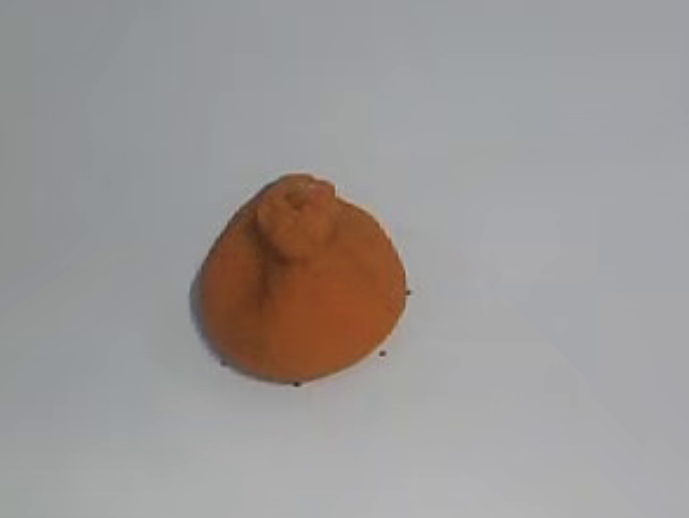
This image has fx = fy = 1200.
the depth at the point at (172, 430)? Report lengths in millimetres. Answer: 459
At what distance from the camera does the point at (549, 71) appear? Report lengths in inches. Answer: 24.8
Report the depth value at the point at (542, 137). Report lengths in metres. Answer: 0.590
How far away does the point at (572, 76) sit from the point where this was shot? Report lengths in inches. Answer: 24.7
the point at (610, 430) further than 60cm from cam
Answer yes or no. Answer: No.
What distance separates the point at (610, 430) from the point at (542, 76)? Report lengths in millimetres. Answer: 235
